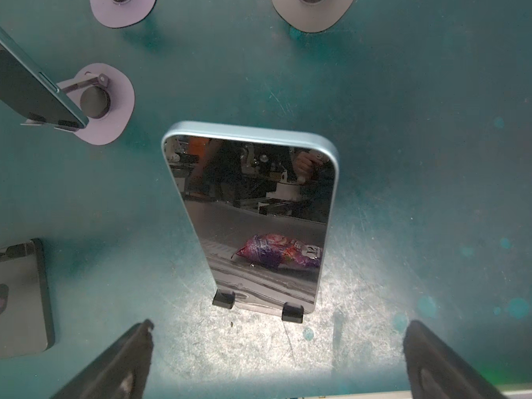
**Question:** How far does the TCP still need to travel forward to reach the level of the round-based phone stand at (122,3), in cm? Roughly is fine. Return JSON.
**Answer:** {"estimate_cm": 29}

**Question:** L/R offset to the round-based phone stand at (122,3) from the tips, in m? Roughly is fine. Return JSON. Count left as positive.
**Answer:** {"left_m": 0.18}

